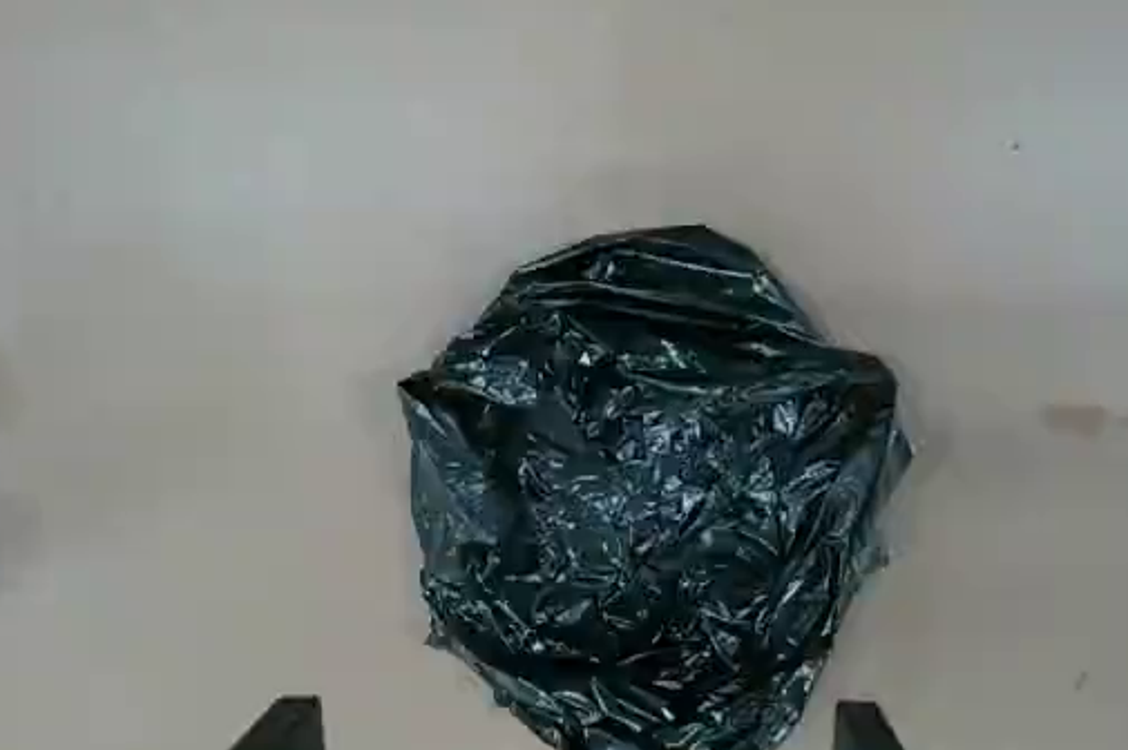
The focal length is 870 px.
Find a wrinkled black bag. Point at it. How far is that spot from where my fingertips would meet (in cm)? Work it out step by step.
Where the fingertips would meet: pixel (583, 715), depth ≈ 15.6 cm
Wrinkled black bag: pixel (653, 467), depth ≈ 60.6 cm
Ahead = object depth - fingertip depth = 60.6 - 15.6 = 45.0 cm
Right of the fingertips ≈ 2.5 cm
Down from the fingertips ≈ -2.7 cm
Straight-line distance = √(ahead² + right² + down²) = √(45.0² + 2.5² + (-2.7)²) = 45.2 cm
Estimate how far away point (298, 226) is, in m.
0.578
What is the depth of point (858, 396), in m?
0.555
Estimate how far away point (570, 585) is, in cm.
63.2
